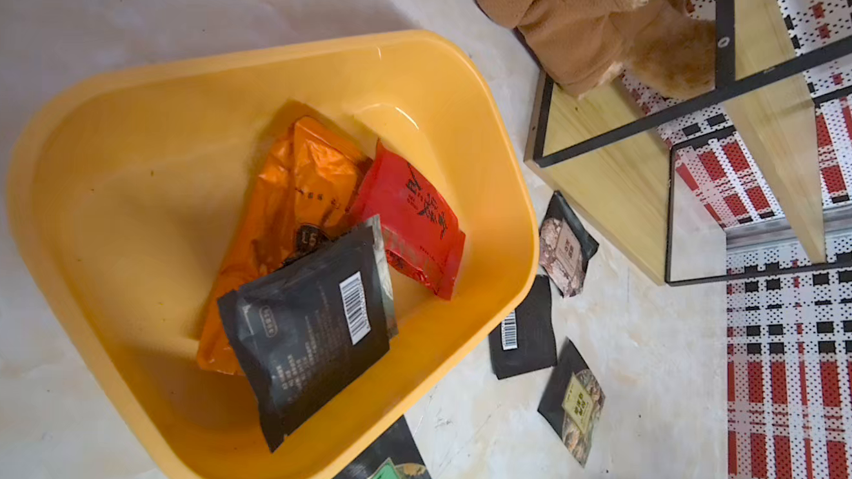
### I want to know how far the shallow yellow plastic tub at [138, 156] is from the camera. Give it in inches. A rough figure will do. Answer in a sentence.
The camera sees the shallow yellow plastic tub at [138, 156] at a depth of 8 inches.

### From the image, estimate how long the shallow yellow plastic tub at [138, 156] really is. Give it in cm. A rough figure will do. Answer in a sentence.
Physically, the shallow yellow plastic tub at [138, 156] is about 24 centimetres in length.

